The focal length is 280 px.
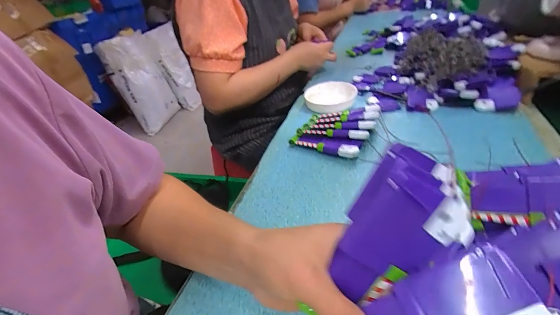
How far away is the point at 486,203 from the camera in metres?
0.28

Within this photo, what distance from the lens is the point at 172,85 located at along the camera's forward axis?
263.6 cm

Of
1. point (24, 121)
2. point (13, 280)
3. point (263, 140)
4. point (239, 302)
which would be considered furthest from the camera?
point (263, 140)

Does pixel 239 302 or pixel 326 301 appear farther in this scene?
pixel 239 302

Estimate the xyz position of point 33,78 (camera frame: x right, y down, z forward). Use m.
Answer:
(-0.161, -0.051, 0.186)

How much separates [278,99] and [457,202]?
0.69 metres

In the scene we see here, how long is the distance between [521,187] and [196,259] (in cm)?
31.4

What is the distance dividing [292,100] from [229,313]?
0.62 m

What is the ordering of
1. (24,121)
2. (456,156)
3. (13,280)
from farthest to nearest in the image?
(456,156) > (24,121) > (13,280)

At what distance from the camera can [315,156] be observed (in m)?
0.47

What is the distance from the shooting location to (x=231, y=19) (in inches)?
24.12

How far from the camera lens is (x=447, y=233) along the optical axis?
171 mm

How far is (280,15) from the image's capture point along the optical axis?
71.8 cm

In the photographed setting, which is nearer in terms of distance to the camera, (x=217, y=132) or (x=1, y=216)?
(x=1, y=216)

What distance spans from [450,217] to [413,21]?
117.6 cm

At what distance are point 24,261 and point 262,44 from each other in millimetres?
613

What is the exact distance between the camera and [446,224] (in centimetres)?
17.1

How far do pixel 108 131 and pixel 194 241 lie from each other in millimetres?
129

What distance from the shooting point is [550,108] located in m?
0.57

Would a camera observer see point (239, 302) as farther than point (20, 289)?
Yes

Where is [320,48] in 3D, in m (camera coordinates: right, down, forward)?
(0.104, -0.280, 0.732)

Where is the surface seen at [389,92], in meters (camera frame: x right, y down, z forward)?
(0.245, -0.146, 0.637)

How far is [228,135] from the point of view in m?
0.85
